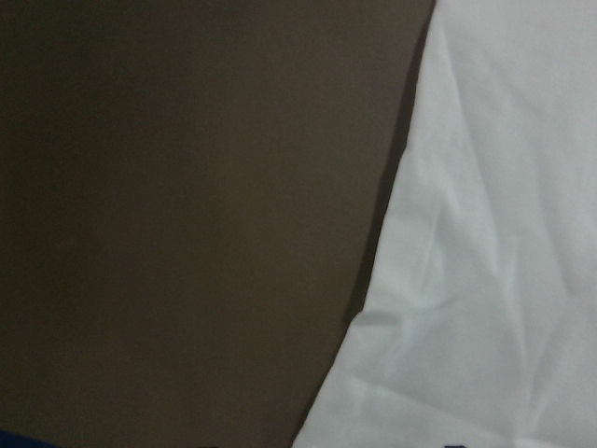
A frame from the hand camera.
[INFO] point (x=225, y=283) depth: 0.157 m.
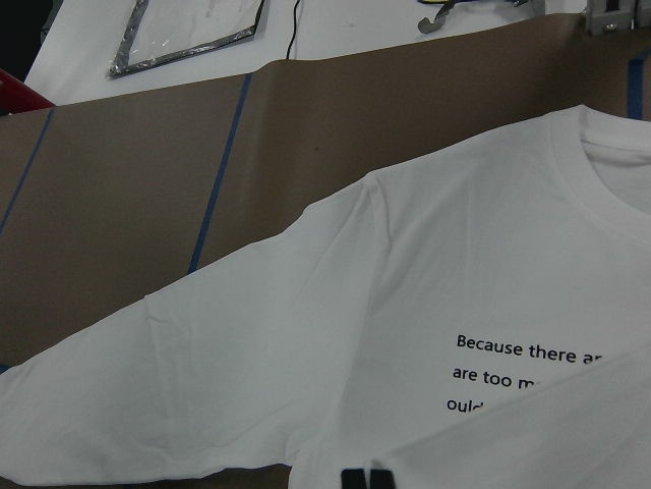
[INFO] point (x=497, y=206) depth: 0.380 m.
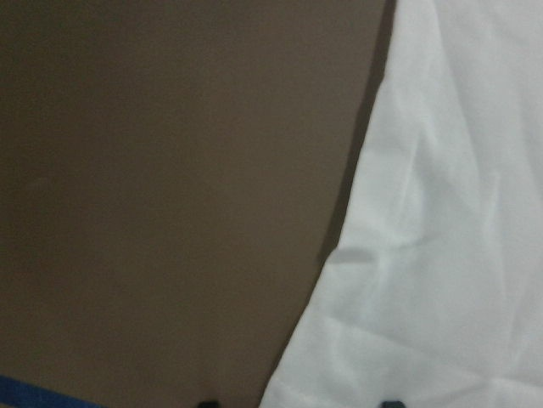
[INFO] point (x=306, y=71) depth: 0.140 m.
